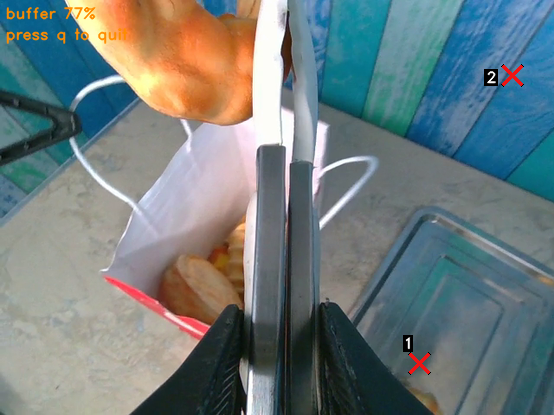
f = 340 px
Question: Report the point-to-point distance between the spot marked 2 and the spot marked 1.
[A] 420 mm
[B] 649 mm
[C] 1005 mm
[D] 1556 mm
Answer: [A]

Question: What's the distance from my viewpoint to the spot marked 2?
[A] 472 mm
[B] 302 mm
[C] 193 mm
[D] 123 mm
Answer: [A]

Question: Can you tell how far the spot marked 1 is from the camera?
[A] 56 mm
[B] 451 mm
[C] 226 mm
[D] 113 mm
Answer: [B]

